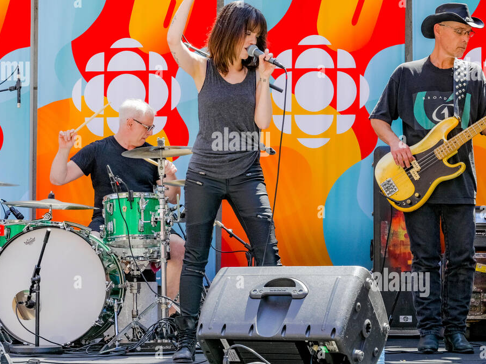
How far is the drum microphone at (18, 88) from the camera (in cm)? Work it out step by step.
Opposite edges: (18, 69), (18, 107)
Real size across the view ≈ 27.8 cm
Apparent size = 107 - 69 = 38 px
Focal length ≈ 780 px
Distance from the camera = focal length × real size / apparent size = 780 × 27.8 / 38 = 570.6 cm
